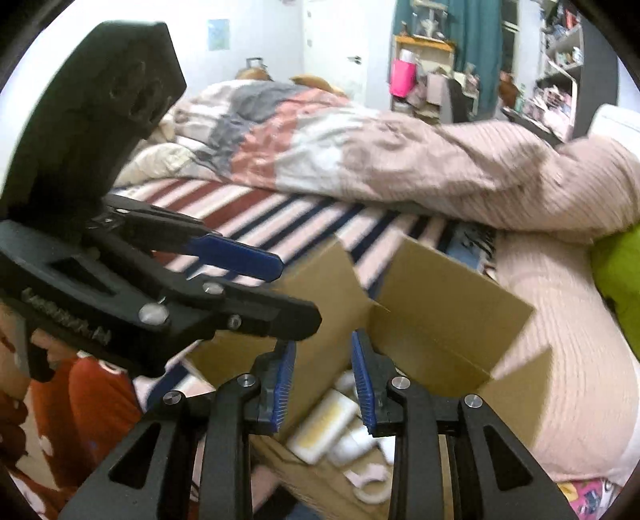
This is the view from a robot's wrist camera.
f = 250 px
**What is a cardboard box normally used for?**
Storing or carrying things

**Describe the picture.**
Black gripper jaws with blue pads reach over an open cardboard box of mostly white items on a striped bed, with rumpled bedding and a cluttered room behind.

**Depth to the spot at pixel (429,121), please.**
The spot at pixel (429,121) sits about 199.3 cm away.

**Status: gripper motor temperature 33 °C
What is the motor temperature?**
33 °C

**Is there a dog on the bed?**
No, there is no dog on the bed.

